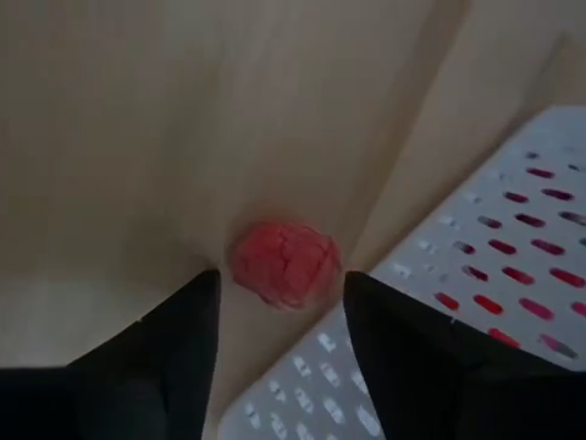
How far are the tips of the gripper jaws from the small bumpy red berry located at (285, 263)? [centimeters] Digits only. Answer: 1.2
